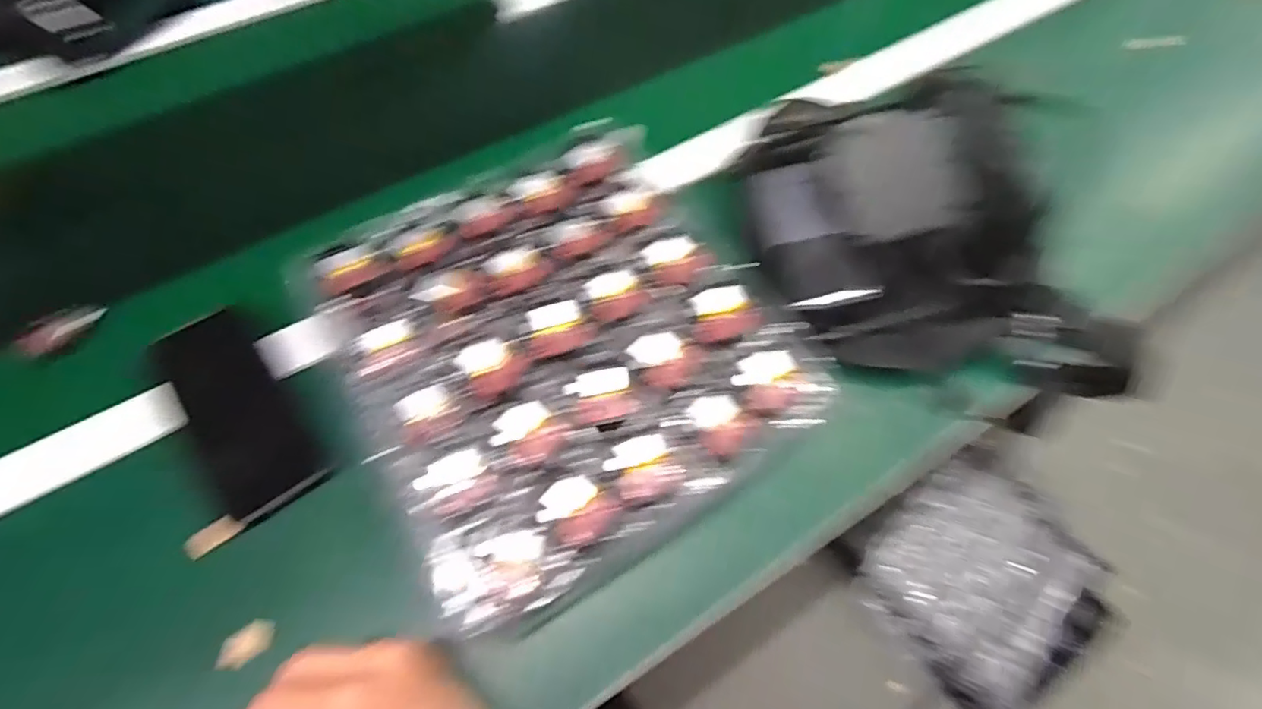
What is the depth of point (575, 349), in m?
0.375
